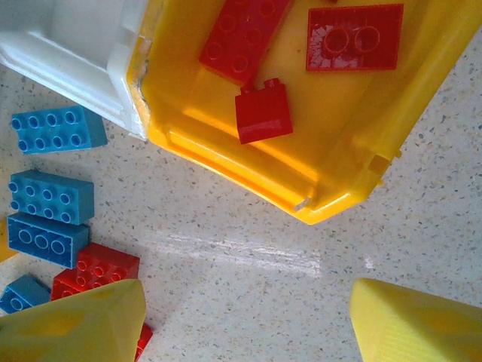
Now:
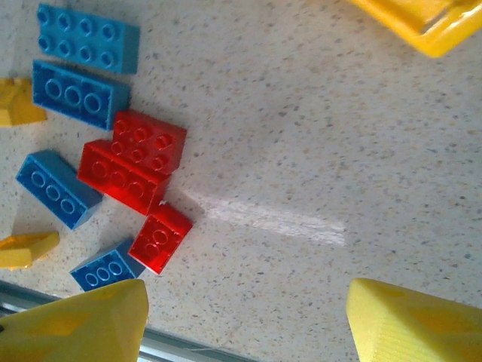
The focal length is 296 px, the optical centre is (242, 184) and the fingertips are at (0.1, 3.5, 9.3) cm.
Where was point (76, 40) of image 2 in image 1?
[41, 202]
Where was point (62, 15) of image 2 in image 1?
[28, 186]
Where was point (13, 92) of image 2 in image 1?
out of view
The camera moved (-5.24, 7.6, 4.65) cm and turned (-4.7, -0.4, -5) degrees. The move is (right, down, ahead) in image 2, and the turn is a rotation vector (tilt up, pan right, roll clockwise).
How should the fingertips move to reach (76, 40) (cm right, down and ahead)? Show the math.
Match in image 1: (41, 202)
Lens distortion: small
Without the rotation = (41, 202) rotated by (4.7, 0.4, 5) degrees = (44, 160)
Disparity in y = 160 − 40 = 120 px
Pixels from centre = 160 − 184 = -24 px
Depth = (focal length × move down − pixels from centre × move ahead) / disparity = (296 × 7.6 − (-24) × 4.65) / 120 = (2249.6 − (-111.6)) / 120 = 2361.2 / 120 = 19.7 cm
Right of the camera ≈ -11.2 cm
Down from the camera ≈ -9.7 cm
Offset = (right, down, depth) − fingertips = (-11.2, -9.7, 19.7) − (0.1, 3.5, 9.3) = (-11.3, -13.2, 10.4) cm
Between the fingers? no
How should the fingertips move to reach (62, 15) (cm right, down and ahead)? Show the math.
Match in image 1: (28, 186)
Lens distortion: small
Without the rotation = (28, 186) rotated by (4.7, 0.4, 5) degrees = (32, 143)
Disparity in y = 143 − 15 = 128 px
Pixels from centre = 143 − 184 = -41 px
Depth = (focal length × move down − pixels from centre × move ahead) / disparity = (296 × 7.6 − (-41) × 4.65) / 128 = (2249.6 − (-190.65)) / 128 = 2440.25 / 128 = 19.1 cm
Right of the camera ≈ -11.8 cm
Down from the camera ≈ -11.0 cm
Offset = (right, down, depth) − fingertips = (-11.8, -11.0, 19.1) − (0.1, 3.5, 9.3) = (-11.9, -14.5, 9.8) cm
Between the fingers? no
